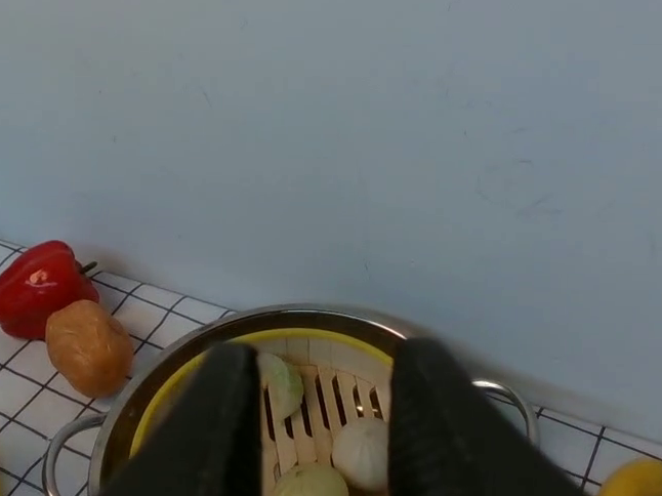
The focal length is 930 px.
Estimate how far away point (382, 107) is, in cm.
65.0
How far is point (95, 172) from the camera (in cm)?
84.0
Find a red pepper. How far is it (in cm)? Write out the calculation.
Position in the image: (41, 282)
Edges: (15, 259), (51, 313)
Size in pixels = √((51 - 15)² + (313 - 259)²) = 65 px
Actual size ≈ 6.1 cm
Distance = focal length × actual size / size in pixels = 930 × 6.1 / 65 = 87.3 cm
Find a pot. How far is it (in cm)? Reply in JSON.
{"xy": [374, 331], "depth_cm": 72.8}
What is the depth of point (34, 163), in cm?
87.3
